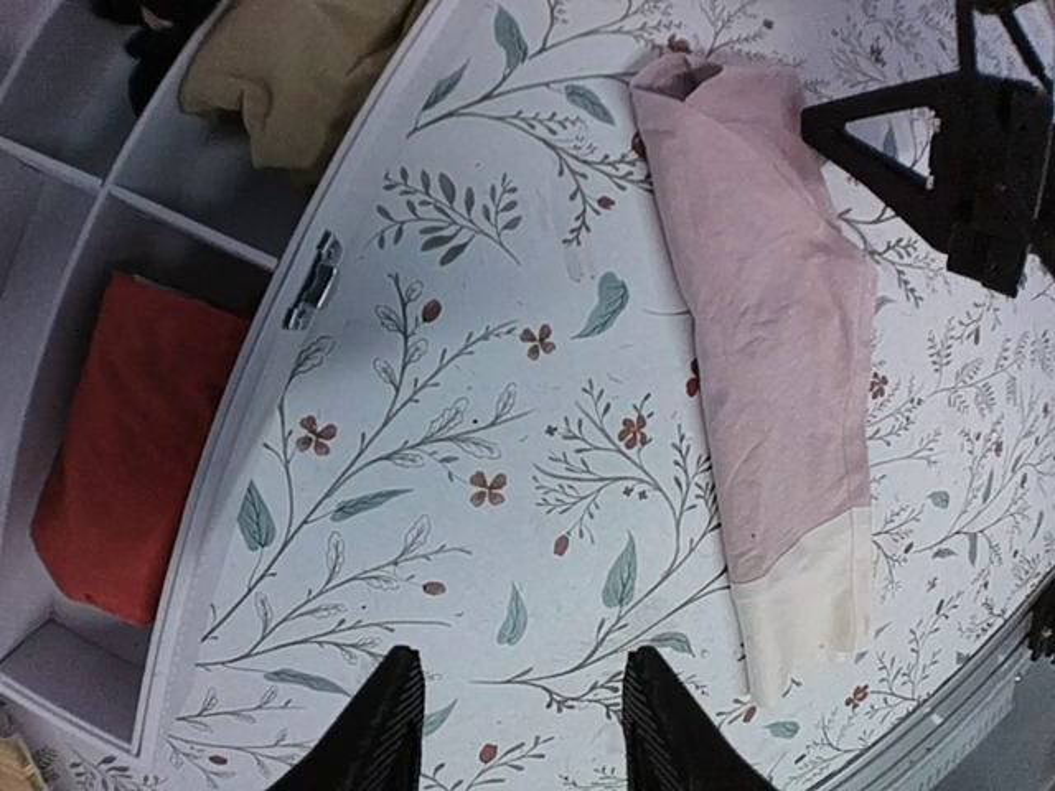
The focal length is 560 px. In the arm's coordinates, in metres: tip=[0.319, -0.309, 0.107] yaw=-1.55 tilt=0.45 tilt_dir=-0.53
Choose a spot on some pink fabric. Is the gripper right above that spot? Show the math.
Pink fabric: at (778, 289)
Where the gripper would land: (453, 517)
Offset right in the image ≈ 0.129 m
Offset up in the image ≈ 0.083 m
Image right, in the arm's axes = (cos(yaw), sin(yaw)) = (cos(-1.55), sin(-1.55)) = (0.021, -1.000)
Image up, in the arm's axes = (-sin(yaw), cos(yaw)) = (1.000, 0.021)
Move = offset right × image right + offset up × image up = 0.129 × (0.021, -1.000) + 0.083 × (1.000, 0.021) = (0.086, -0.127) m
Target = tip + move = (0.319, -0.309) + (0.086, -0.127) = (0.405, -0.436) m
Length of the move = √(0.086² + (-0.127)²) = 0.153 m
Lined up (within 0.02 m)? 0.153 ≥ 0.02, so no
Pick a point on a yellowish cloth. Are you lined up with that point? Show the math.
Yellowish cloth: at (294, 65)
Where the gripper would land: (453, 517)
Offset right in the image ≈ -0.048 m
Offset up in the image ≈ 0.134 m
Image right, in the arm's axes = (cos(yaw), sin(yaw)) = (cos(-1.55), sin(-1.55)) = (0.021, -1.000)
Image up, in the arm's axes = (-sin(yaw), cos(yaw)) = (1.000, 0.021)
Move = offset right × image right + offset up × image up = -0.048 × (0.021, -1.000) + 0.134 × (1.000, 0.021) = (0.133, 0.051) m
Target = tip + move = (0.319, -0.309) + (0.133, 0.051) = (0.452, -0.258) m
Length of the move = √(0.133² + 0.051²) = 0.142 m
Lined up (within 0.02 m)? 0.142 ≥ 0.02, so no
